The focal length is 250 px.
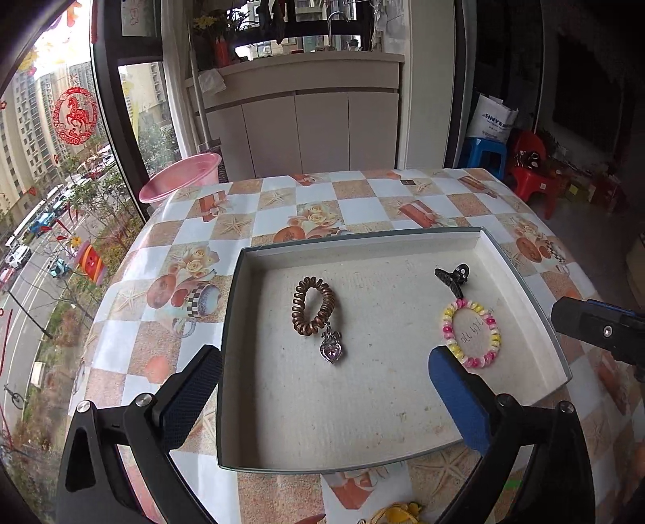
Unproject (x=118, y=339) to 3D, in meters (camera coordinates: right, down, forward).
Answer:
(-0.233, 0.072, 0.202)

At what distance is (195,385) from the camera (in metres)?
0.079

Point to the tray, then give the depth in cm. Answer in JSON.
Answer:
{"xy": [242, 362], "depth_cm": 19.5}

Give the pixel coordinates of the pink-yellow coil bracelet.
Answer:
(474,334)

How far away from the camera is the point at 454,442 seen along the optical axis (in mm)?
133

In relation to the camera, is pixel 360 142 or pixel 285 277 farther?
pixel 360 142

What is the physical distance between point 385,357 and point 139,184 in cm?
119.0

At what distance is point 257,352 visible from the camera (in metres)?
0.208

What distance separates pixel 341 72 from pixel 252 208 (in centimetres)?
113.1

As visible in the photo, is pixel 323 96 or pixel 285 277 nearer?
pixel 285 277

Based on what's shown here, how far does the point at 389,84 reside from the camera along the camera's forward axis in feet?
3.365

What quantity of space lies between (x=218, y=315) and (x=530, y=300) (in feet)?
1.065

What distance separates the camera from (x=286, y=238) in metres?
0.317

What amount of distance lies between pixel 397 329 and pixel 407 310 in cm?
2.4

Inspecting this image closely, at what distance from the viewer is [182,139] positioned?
109.8 cm

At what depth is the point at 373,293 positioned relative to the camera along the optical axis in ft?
0.802

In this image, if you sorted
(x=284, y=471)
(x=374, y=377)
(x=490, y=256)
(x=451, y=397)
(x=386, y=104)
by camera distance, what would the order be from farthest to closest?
(x=386, y=104), (x=490, y=256), (x=374, y=377), (x=284, y=471), (x=451, y=397)

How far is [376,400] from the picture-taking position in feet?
0.564

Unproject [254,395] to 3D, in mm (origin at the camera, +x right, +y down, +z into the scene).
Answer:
(-58, 97, 180)

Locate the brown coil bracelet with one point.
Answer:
[313,306]
